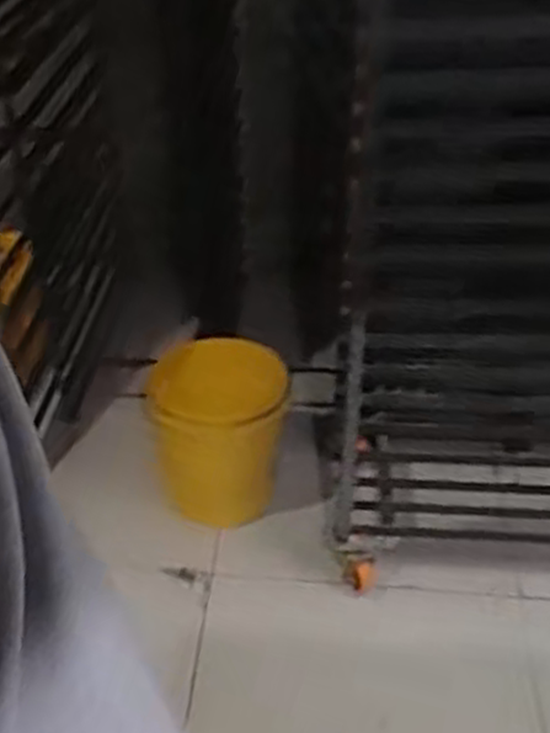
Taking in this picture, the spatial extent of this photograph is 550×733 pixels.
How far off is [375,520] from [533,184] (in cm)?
64.2

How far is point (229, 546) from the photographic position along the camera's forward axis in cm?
166.8

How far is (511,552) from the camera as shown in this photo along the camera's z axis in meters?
1.64

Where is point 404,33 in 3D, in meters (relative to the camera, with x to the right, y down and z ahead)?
(0.158, -0.409, 1.126)

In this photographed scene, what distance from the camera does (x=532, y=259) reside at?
1.33 metres

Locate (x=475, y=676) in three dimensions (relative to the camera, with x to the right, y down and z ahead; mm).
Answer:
(351, 545, 1517)

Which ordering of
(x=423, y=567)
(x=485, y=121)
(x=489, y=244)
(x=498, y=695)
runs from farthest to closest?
1. (x=423, y=567)
2. (x=498, y=695)
3. (x=489, y=244)
4. (x=485, y=121)

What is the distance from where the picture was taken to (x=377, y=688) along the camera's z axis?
1565 millimetres

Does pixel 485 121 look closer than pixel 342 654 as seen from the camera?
Yes

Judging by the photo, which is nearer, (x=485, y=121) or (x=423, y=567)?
(x=485, y=121)

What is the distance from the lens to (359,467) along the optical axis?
1619mm

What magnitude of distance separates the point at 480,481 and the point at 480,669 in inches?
13.03

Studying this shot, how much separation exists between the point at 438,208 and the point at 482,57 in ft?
0.78

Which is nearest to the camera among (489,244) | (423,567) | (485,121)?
(485,121)

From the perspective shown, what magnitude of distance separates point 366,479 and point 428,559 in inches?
8.16

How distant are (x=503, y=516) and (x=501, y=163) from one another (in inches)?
26.69

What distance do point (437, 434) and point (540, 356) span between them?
0.28 metres

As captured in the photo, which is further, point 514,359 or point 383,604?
point 383,604

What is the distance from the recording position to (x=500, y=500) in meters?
1.58

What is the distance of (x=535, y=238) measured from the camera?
129.9 centimetres

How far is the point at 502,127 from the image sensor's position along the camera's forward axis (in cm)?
117.4

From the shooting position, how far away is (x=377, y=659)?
5.144ft

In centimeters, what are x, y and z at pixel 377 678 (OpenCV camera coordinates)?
(18.6, 56.8, 156.6)
